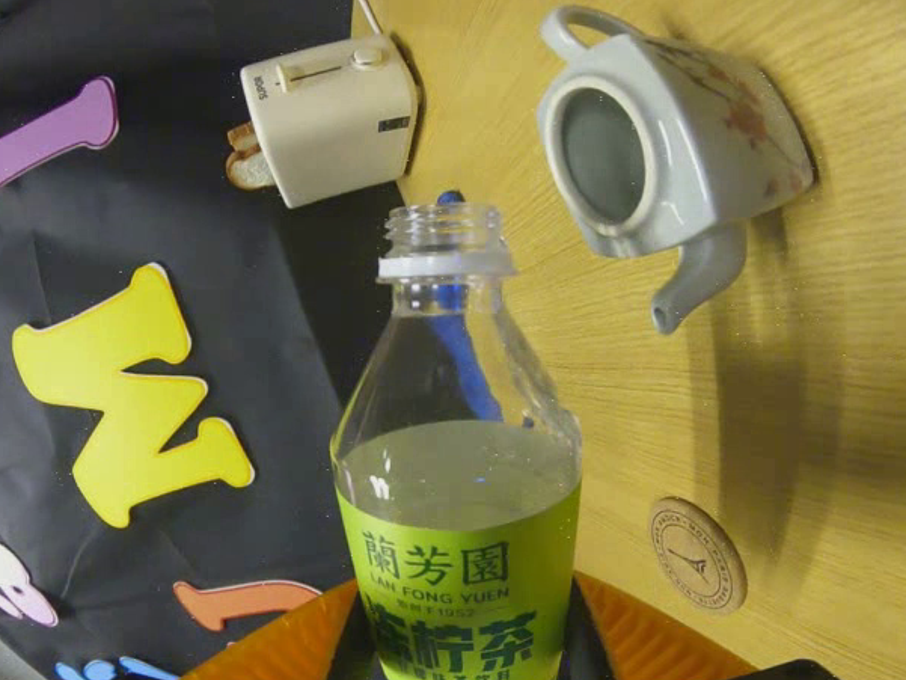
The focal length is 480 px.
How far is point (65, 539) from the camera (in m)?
0.552
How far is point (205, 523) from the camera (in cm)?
58.8
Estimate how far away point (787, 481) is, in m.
0.154
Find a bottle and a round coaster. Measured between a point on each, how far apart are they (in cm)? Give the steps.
Bottle: at (457, 439), depth: about 8.5 cm
Round coaster: at (698, 545), depth: about 23.3 cm
Difference across the image: about 16.2 cm
Depth difference = 23.3 - 8.5 = 14.8 cm
Straight-line distance = sqrt(difference across the image^2 + depth difference^2) = sqrt(16.2^2 + 14.8^2) = 21.9 cm
